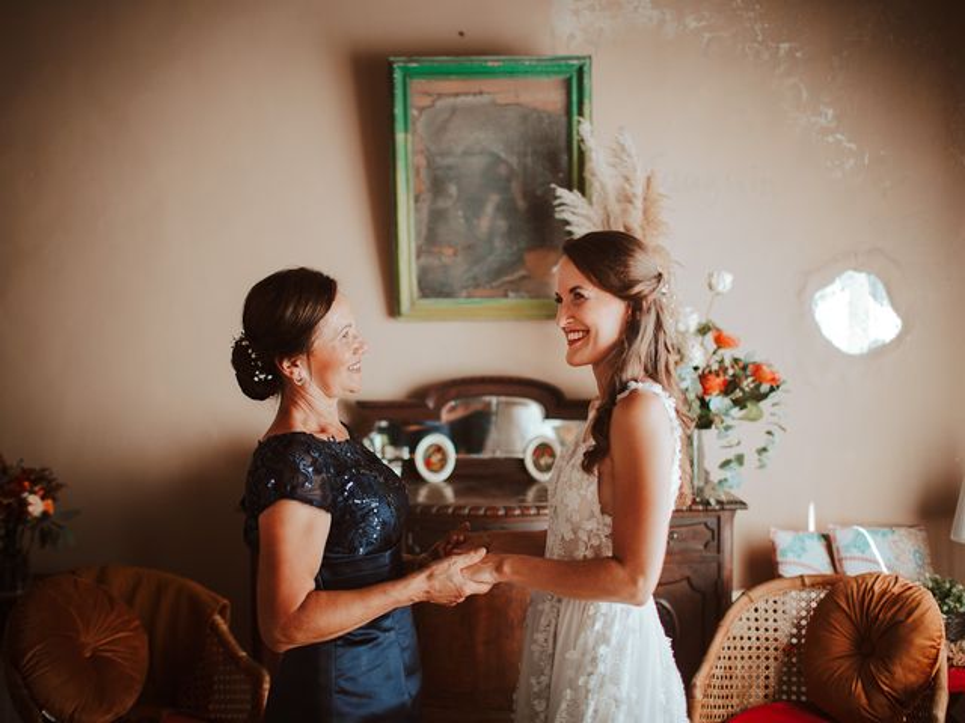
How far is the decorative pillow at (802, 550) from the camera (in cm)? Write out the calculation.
Edges: (773, 555), (831, 555)
Actual span ≈ 23.4 cm
Span in pixels = 831 - 773 = 58 px
Focal length ≈ 760 px
Distance from the camera = focal length × actual span / span in pixels = 760 × 23.4 / 58 = 306.6 cm
